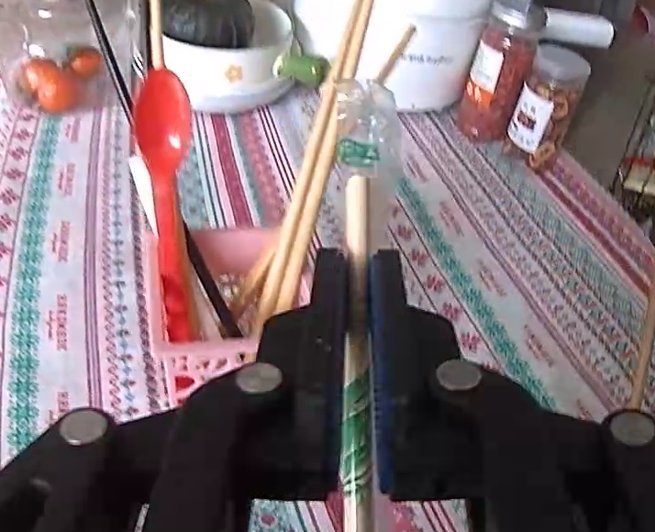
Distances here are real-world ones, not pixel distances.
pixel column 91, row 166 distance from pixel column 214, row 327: 231 millimeters
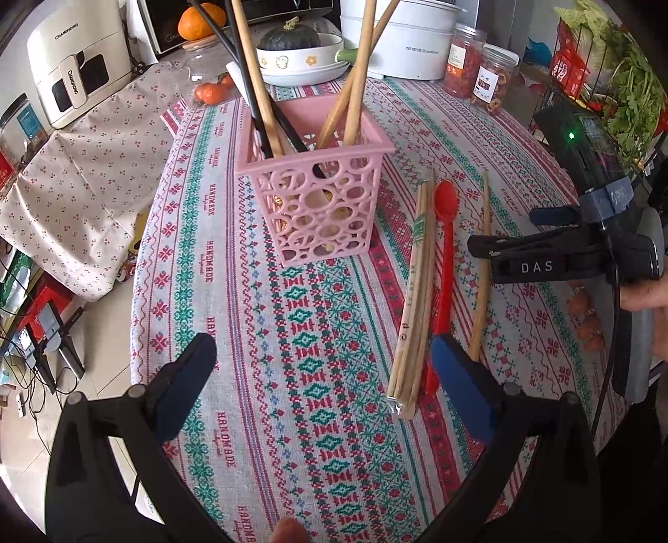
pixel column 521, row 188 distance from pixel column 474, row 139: 98 millimeters
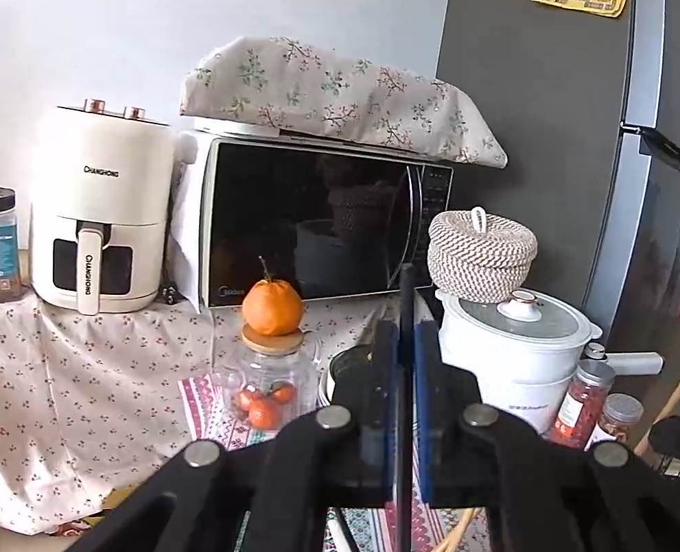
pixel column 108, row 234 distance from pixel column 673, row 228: 1155 millimeters
